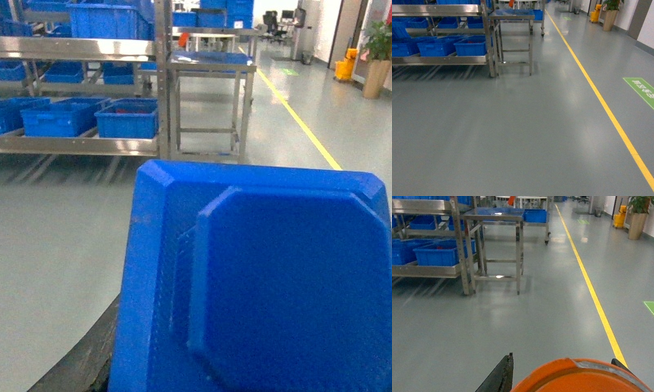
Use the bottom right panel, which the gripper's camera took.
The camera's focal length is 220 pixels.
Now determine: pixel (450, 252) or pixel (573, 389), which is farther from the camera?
pixel (450, 252)

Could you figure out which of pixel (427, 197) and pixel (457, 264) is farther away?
pixel (457, 264)

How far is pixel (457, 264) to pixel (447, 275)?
roughly 0.15 m

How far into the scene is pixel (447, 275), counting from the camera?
roughly 2.09 m

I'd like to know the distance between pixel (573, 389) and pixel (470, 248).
roughly 2.23 m

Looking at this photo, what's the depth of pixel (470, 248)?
roughly 2.19 m

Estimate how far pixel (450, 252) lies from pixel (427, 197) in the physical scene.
roughly 0.45 m

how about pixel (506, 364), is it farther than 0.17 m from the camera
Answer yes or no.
no

